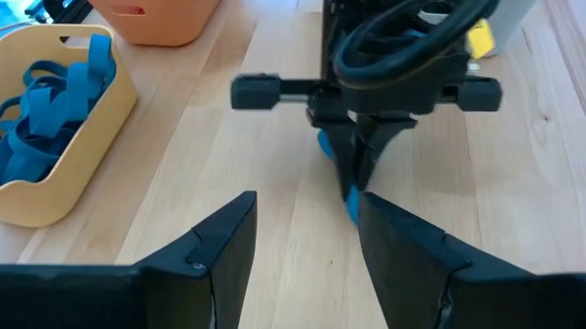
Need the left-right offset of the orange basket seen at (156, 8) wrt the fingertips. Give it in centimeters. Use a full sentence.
Relative to the jaws, the side-to-side position of the orange basket seen at (156, 8) is 14.4 centimeters left.
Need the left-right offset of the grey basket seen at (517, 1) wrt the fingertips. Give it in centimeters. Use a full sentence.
Relative to the jaws, the side-to-side position of the grey basket seen at (517, 1) is 19.6 centimeters right.
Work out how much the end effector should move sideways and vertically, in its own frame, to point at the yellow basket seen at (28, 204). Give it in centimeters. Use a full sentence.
To line the gripper up with the yellow basket seen at (28, 204) in its own frame, it should move 20.7 centimeters left and 6.8 centimeters down.
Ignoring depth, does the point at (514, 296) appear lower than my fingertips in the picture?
Yes.
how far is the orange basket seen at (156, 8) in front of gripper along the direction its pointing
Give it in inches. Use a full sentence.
Along the tool axis, the orange basket seen at (156, 8) sits beyond the tool tip by 11.7 inches.
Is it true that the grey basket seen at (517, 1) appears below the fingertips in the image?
No.
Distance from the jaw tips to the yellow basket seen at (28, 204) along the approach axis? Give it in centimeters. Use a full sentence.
The forward distance from the fingertips along the approach axis to the yellow basket seen at (28, 204) is 12.6 centimeters.
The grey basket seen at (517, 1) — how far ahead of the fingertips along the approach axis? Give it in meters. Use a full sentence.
For the fingertips to be even with the grey basket seen at (517, 1), the arm must advance 0.200 meters.
